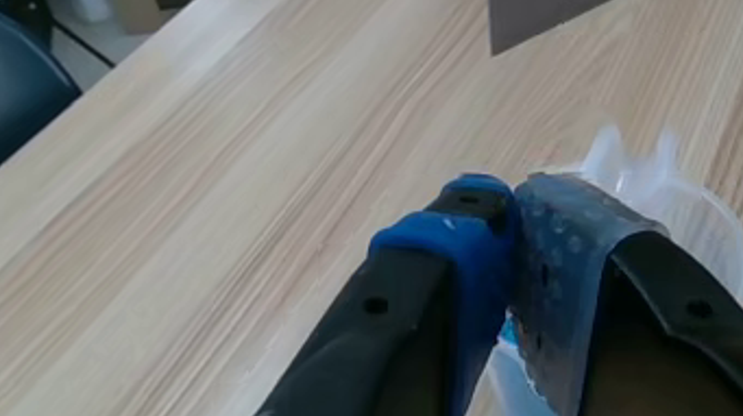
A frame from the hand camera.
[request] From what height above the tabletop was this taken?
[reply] The camera is at 0.284 meters.
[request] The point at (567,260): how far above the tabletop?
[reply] Its height is 0.201 meters.
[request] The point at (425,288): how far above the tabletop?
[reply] Its height is 0.212 meters.
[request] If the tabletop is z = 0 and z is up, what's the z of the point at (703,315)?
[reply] It's 0.208 meters up.
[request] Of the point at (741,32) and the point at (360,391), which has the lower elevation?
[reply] It's the point at (741,32).
